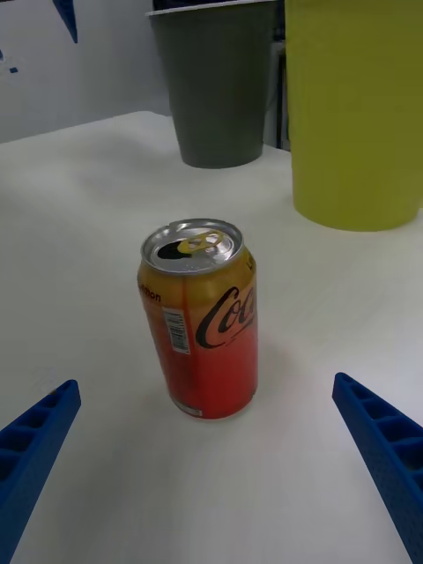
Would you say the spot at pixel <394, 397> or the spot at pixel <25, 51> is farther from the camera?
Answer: the spot at pixel <25, 51>
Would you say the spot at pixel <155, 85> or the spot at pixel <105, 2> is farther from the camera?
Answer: the spot at pixel <155, 85>
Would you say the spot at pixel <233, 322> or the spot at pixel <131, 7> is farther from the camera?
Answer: the spot at pixel <131, 7>
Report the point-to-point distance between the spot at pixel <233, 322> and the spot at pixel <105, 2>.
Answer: 1.84 meters
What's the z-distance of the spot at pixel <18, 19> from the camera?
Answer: 1.35 meters
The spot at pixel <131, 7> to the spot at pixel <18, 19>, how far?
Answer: 0.49 meters
